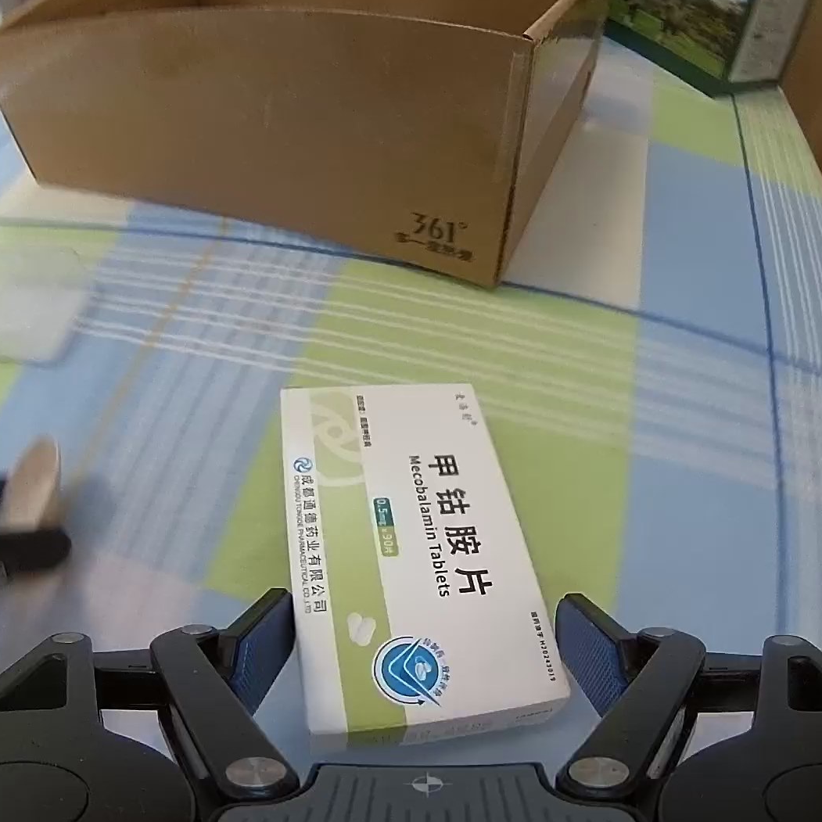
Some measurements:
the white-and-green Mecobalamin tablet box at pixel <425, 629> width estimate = 5.9 cm
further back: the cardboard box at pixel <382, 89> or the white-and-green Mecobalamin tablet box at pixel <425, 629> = the cardboard box
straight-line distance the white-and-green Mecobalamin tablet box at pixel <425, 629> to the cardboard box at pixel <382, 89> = 18.4 cm
